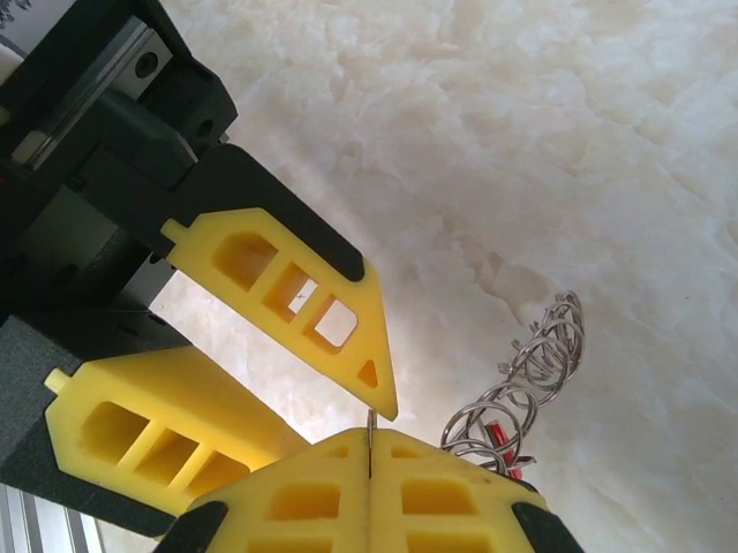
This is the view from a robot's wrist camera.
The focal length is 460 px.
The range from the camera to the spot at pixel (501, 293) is 24.7 centimeters.
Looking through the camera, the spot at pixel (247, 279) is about 9.6 centimeters away.
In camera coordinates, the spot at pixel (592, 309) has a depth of 22.9 centimeters.
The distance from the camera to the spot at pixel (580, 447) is 20.8 centimeters.
